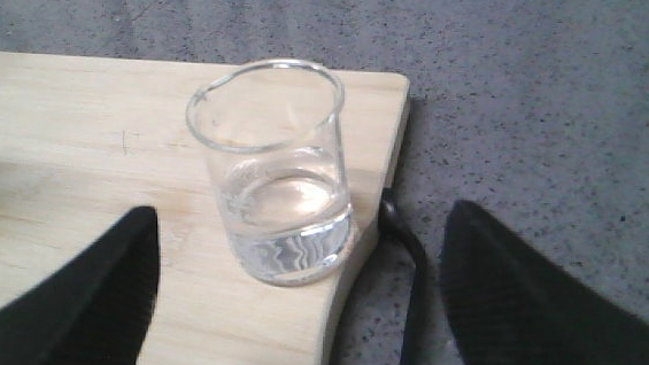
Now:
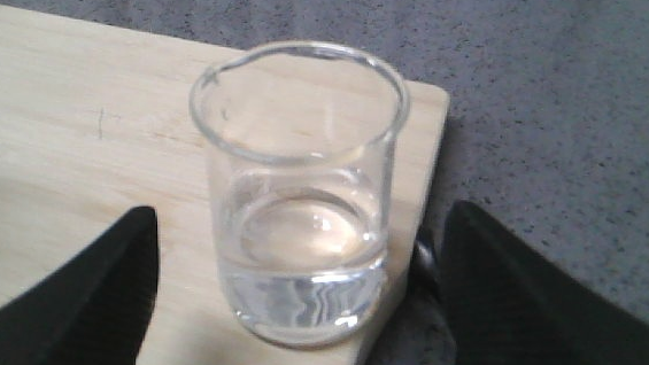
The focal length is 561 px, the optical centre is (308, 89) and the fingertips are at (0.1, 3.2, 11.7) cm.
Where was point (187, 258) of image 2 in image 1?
[205, 234]
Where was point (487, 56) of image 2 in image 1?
[448, 40]
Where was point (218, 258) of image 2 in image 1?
[226, 230]
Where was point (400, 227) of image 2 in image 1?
[367, 191]
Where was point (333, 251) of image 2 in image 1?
[312, 211]
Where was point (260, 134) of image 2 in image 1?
[243, 133]
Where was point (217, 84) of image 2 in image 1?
[206, 101]
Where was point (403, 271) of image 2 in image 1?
[371, 223]
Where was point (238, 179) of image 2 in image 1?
[234, 169]
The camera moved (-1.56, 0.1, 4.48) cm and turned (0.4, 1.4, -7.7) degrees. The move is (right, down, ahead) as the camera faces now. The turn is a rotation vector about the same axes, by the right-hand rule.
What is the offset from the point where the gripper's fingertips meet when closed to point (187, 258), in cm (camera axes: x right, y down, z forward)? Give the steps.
Match in image 1: (205, 234)
Lens distortion: small
With the camera's turn undone = (205, 234) rotated by (-0.4, -1.4, 7.7) degrees = (172, 223)
Disparity in y = 223 - 258 = -35 px
Pixels from centre = 223 - 89 = 134 px
Depth = (focal length * move down - pixels from centre * move ahead) / disparity = (561 * 0.1 - 134 * 4.48) / (-35) = (56.1 - 600.32) / (-35) = -544.22 / (-35) = 15.5 cm
Right of the camera = (x - centre x) * depth / focal length = (187 - 308) * 15.5 / 561 = -3.3 cm
Down from the camera = (y - centre y) * depth / focal length = (258 - 89) * 15.5 / 561 = 4.7 cm
Offset = (right, down, depth) - fingertips = (-3.3, 4.7, 15.5) - (0.1, 3.2, 11.7) = (-3.4, 1.5, 3.8) cm
Would closing now pinch that exact spot? no
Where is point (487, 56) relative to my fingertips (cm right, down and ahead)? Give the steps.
Match in image 1: (448, 40)
Lens distortion: small
With the camera's turn undone = (448, 40) rotated by (-0.4, -1.4, 7.7) degrees = (438, 62)
Disparity in x = 438 - 487 = -49 px
Pixels from centre = 438 - 308 = 130 px
Depth = (focal length * move right - pixels from centre * move ahead) / disparity = (561 * (-1.56) - 130 * 4.48) / (-49) = (-875.16 - 582.4) / (-49) = -1457.56 / (-49) = 29.7 cm
Right of the camera = (x - centre x) * depth / focal length = (487 - 308) * 29.7 / 561 = 9.5 cm
Down from the camera = (y - centre y) * depth / focal length = (56 - 89) * 29.7 / 561 = -1.7 cm
Offset = (right, down, depth) - fingertips = (9.5, -1.7, 29.7) - (0.1, 3.2, 11.7) = (9.4, -4.9, 18.0) cm
Would closing now pinch that exact spot? no
